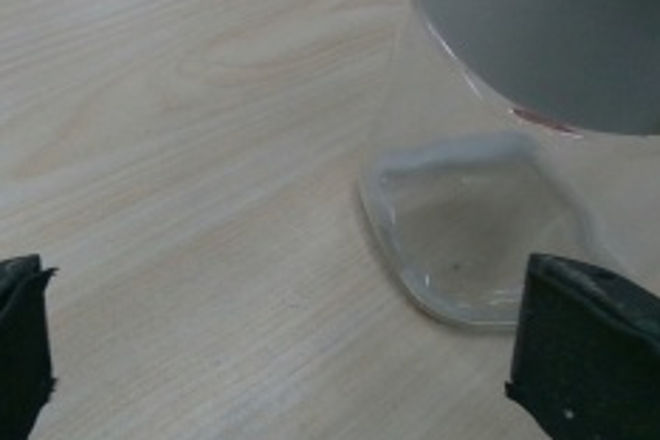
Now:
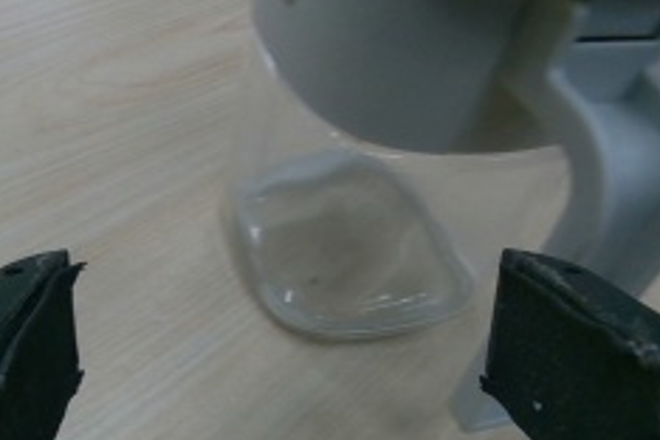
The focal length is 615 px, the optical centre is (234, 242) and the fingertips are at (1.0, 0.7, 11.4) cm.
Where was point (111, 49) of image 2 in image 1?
[231, 29]
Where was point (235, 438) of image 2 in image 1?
[383, 427]
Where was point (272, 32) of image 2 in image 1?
[441, 7]
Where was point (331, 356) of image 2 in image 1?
[477, 347]
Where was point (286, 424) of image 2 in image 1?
[435, 415]
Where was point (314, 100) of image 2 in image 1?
[492, 76]
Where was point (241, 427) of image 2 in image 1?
[388, 416]
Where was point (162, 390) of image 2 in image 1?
[306, 375]
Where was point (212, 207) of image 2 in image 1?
[346, 189]
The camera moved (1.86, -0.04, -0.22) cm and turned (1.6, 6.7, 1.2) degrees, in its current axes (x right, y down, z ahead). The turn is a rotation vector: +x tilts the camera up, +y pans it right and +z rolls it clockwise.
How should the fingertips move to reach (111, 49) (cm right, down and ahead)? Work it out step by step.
In image 1: (231, 29)
Lens distortion: small
Without the rotation = (231, 29) rotated by (-1.6, -6.7, -1.2) degrees = (155, 47)
Shift in x = 155 − 111 = 44 px
Pixels from centre = 155 − 234 = -79 px
Depth = (focal length × move right − pixels from centre × move ahead) ÷ shift = (615 × 1.86 − (-79) × (-0.22)) ÷ 44 = (1143.9 − 17.38) ÷ 44 = 1126.52 ÷ 44 = 25.6 cm
Right of the camera = (x − centre x) × depth ÷ focal length = (111 − 234) × 25.6 ÷ 615 = -5.1 cm
Down from the camera = (y − centre y) × depth ÷ focal length = (49 − 242) × 25.6 ÷ 615 = -8.0 cm
Offset = (right, down, depth) − fingertips = (-5.1, -8.0, 25.6) − (1.0, 0.7, 11.4) = (-6.1, -8.7, 14.2) cm
Is that point where the fingertips would close? no
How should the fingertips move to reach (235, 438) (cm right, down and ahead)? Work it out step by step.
In image 1: (383, 427)
Lens distortion: small
Without the rotation = (383, 427) rotated by (-1.6, -6.7, -1.2) degrees = (314, 439)
Shift in x = 314 − 235 = 79 px
Pixels from centre = 314 − 234 = 80 px
Depth = (focal length × move right − pixels from centre × move ahead) ÷ shift = (615 × 1.86 − 80 × (-0.22)) ÷ 79 = (1143.9 − (-17.6)) ÷ 79 = 1161.5 ÷ 79 = 14.7 cm
Right of the camera = (x − centre x) × depth ÷ focal length = (235 − 234) × 14.7 ÷ 615 = 0.0 cm
Down from the camera = (y − centre y) × depth ÷ focal length = (438 − 242) × 14.7 ÷ 615 = 4.7 cm
Offset = (right, down, depth) − fingertips = (0.0, 4.7, 14.7) − (1.0, 0.7, 11.4) = (-1.0, 4.0, 3.3) cm
Is that point where the fingertips would close? no
